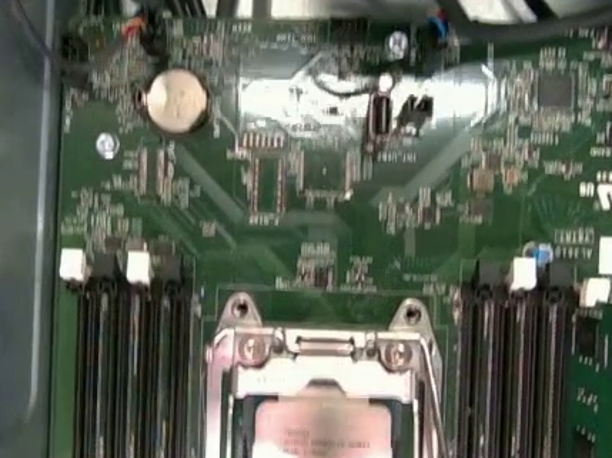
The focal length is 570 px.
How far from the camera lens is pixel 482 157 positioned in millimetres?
187

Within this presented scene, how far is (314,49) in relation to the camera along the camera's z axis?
0.625 feet

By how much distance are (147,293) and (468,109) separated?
0.119m

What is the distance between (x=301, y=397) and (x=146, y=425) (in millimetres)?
52

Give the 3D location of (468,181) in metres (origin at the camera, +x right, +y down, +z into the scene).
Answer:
(0.053, -0.015, 0.187)

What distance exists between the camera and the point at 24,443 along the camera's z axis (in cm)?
16.9

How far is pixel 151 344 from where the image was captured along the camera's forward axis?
179 millimetres

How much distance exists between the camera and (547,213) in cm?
18.6

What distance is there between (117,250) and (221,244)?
35mm

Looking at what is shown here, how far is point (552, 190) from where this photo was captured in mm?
186

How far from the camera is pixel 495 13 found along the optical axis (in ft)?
0.671

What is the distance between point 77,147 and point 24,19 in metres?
0.043

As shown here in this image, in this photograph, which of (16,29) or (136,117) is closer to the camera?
(16,29)

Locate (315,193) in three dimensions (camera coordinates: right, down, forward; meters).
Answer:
(0.003, -0.011, 0.186)

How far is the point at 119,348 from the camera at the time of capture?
178mm

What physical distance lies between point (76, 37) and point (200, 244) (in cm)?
7.7

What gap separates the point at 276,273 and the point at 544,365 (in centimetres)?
9.0

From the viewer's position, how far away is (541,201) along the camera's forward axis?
0.186 meters

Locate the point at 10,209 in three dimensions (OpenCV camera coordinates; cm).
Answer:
(-8.7, -0.6, 16.3)
